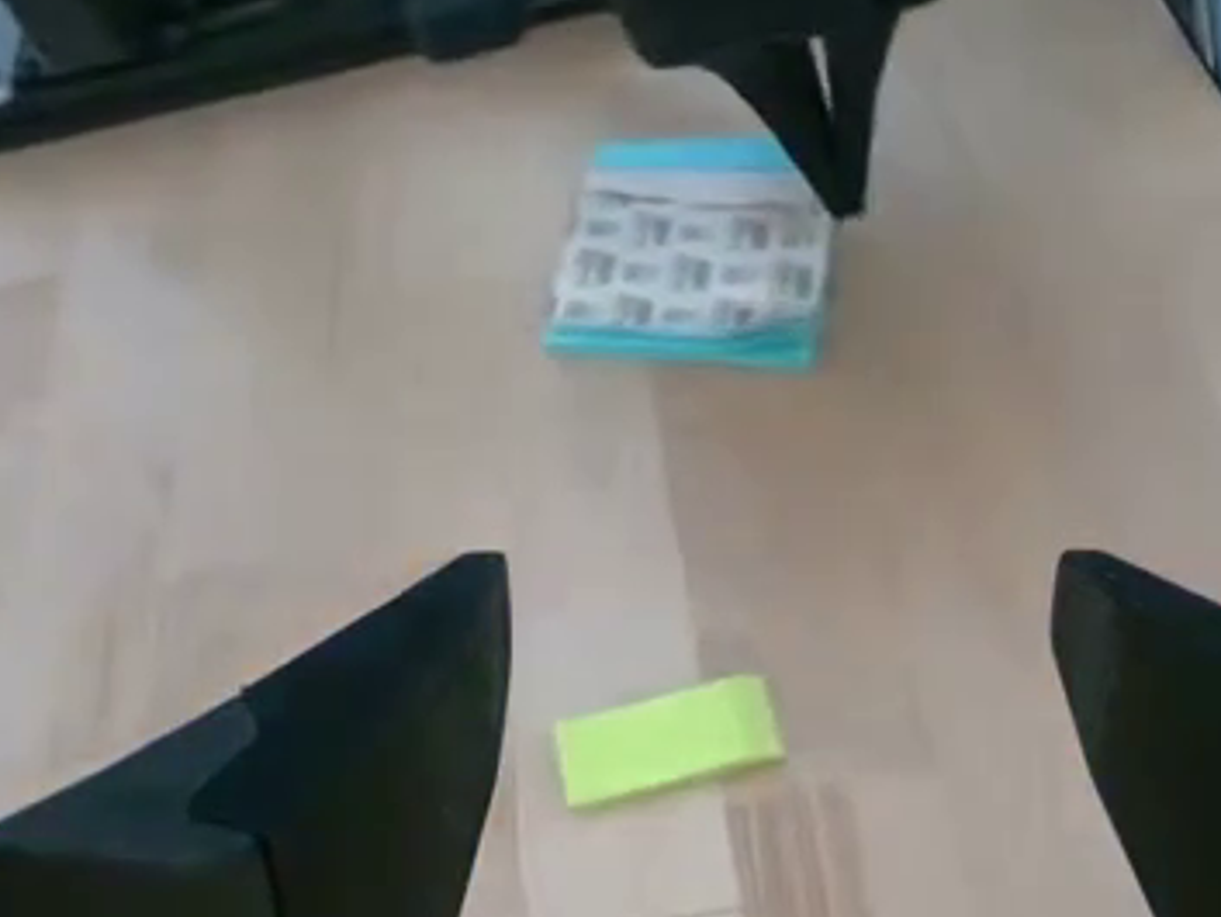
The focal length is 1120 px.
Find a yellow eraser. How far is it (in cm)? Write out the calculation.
Pixel: (669, 742)
Edge pixels: (556, 771), (774, 714)
Apparent size = √((774 - 556)² + (771 - 714)²) = 225 px
Physical size ≈ 5.1 cm
Distance = focal length × physical size / apparent size = 1120 × 5.1 / 225 = 25.4 cm
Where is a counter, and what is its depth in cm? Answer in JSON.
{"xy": [25, 437], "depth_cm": 33.6}
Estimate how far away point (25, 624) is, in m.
0.30
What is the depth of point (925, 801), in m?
0.24
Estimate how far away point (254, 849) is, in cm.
5.8
